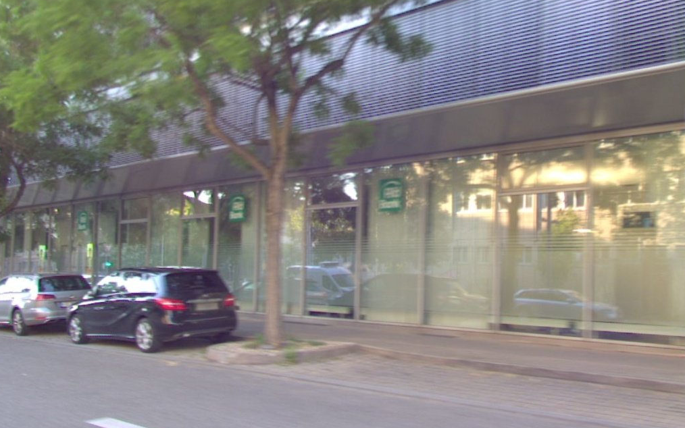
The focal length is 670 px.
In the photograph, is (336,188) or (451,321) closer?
(451,321)

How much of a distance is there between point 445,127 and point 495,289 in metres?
3.15

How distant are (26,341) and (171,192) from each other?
22.6 feet

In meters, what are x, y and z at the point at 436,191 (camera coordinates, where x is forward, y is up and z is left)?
(14.36, 0.46, -2.02)

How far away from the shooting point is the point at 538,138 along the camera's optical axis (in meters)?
12.3

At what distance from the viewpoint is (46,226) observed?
30717mm

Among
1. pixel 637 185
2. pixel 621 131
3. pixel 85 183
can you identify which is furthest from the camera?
pixel 85 183

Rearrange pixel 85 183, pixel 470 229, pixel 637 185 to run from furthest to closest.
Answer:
pixel 85 183
pixel 637 185
pixel 470 229

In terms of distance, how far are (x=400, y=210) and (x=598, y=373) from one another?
22.6ft

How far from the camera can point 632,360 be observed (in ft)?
33.0

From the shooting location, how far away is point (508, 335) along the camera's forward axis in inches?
492

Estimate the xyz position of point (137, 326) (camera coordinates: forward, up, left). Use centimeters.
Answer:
(1245, -202, 376)

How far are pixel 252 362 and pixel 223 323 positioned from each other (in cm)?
257

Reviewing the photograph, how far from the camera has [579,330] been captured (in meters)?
12.4

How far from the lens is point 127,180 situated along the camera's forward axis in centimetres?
2052

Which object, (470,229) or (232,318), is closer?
(232,318)

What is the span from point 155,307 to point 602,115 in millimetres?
8255

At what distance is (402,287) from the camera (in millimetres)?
14728

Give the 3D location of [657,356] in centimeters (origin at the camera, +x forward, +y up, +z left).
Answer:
(1051, -222, -506)

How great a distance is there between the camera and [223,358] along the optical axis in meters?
10.5

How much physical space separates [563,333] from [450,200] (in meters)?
3.54

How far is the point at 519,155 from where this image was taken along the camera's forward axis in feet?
43.8

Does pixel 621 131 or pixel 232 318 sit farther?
pixel 232 318
